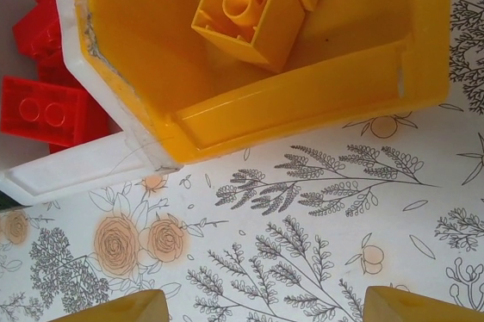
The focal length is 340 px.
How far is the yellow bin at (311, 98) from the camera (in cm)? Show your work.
True size ≈ 12.6 cm
Opposite edges: (89, 66), (449, 66)
Size in the image = 449 - 89 = 360 px
Distance from the camera = focal length * true size / size in the image = 340 * 12.6 / 360 = 11.9 cm
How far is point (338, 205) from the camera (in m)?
0.165
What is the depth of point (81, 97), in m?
0.176
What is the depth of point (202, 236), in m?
0.195
